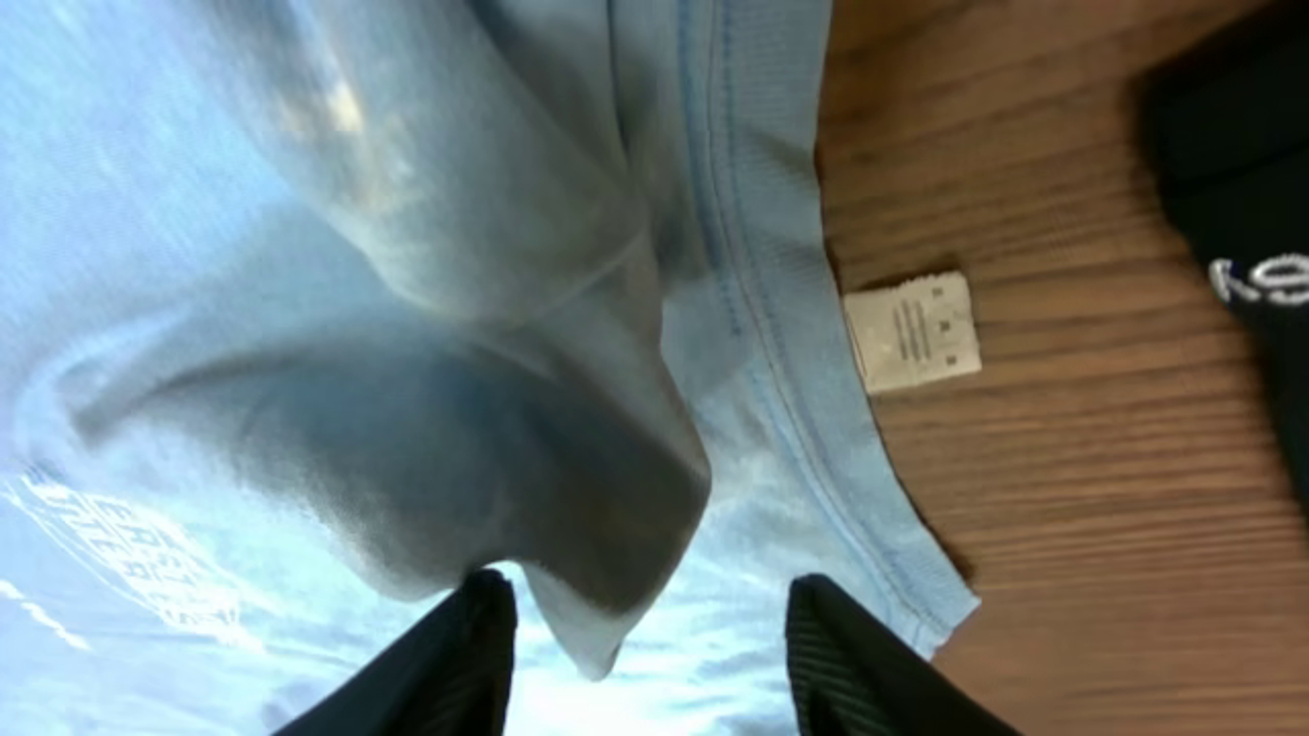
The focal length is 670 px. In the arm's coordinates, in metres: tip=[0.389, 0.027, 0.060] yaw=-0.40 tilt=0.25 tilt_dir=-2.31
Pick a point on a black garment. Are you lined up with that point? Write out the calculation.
Black garment: at (1224, 113)
Where the gripper would land: (666, 427)
Offset right in the image ≈ 0.080 m
Offset up in the image ≈ 0.057 m
Image right, in the arm's axes = (cos(yaw), sin(yaw)) = (cos(-0.40), sin(-0.40)) = (0.921, -0.389)
Image up, in the arm's axes = (-sin(yaw), cos(yaw)) = (0.389, 0.921)
Move = offset right × image right + offset up × image up = 0.080 × (0.921, -0.389) + 0.057 × (0.389, 0.921) = (0.096, 0.021) m
Goal = tip + move = (0.389, 0.027) + (0.096, 0.021) = (0.485, 0.048) m
Distance to move = √(0.096² + 0.021²) = 0.098 m
Lined up (within 0.02 m)? 0.098 ≥ 0.02, so no
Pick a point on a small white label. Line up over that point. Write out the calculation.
Small white label: at (907, 319)
Where the gripper would land: (666, 427)
Offset right in the image ≈ 0.048 m
Offset up in the image ≈ 0.009 m
Image right, in the arm's axes = (cos(yaw), sin(yaw)) = (cos(-0.40), sin(-0.40)) = (0.921, -0.389)
Image up, in the arm's axes = (-sin(yaw), cos(yaw)) = (0.389, 0.921)
Move = offset right × image right + offset up × image up = 0.048 × (0.921, -0.389) + 0.009 × (0.389, 0.921) = (0.048, -0.010) m
Goal = tip + move = (0.389, 0.027) + (0.048, -0.010) = (0.437, 0.017) m
Distance to move = √(0.048² + (-0.010)²) = 0.049 m
Already lined up (within 0.02 m)? 0.049 ≥ 0.02, so no
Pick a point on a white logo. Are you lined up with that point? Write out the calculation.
White logo: at (1275, 285)
Where the gripper would land: (666, 427)
Offset right in the image ≈ 0.096 m
Offset up in the image ≈ 0.033 m
Image right, in the arm's axes = (cos(yaw), sin(yaw)) = (cos(-0.40), sin(-0.40)) = (0.921, -0.389)
Image up, in the arm's axes = (-sin(yaw), cos(yaw)) = (0.389, 0.921)
Move = offset right × image right + offset up × image up = 0.096 × (0.921, -0.389) + 0.033 × (0.389, 0.921) = (0.101, -0.007) m
Goal = tip + move = (0.389, 0.027) + (0.101, -0.007) = (0.490, 0.020) m
Distance to move = √(0.101² + (-0.007)²) = 0.101 m
Lined up (within 0.02 m)? 0.101 ≥ 0.02, so no
